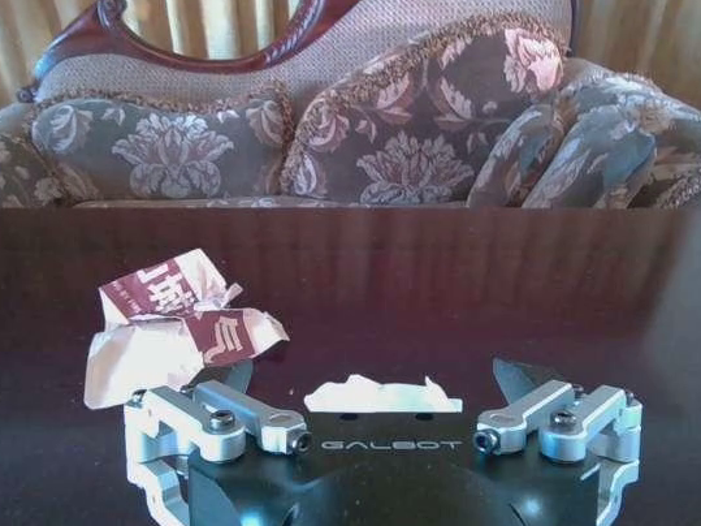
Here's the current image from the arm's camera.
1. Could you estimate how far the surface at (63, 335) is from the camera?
The depth is 33.8 centimeters.
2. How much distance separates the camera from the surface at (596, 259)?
Looks like 41.9 centimeters.
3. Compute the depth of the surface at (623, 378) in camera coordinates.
31.3 centimeters from the camera.
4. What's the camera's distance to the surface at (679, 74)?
212.9 centimeters, roughly.
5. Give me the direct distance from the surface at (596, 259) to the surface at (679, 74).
223.3 centimeters or so.
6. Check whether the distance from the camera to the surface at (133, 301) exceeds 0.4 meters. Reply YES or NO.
NO
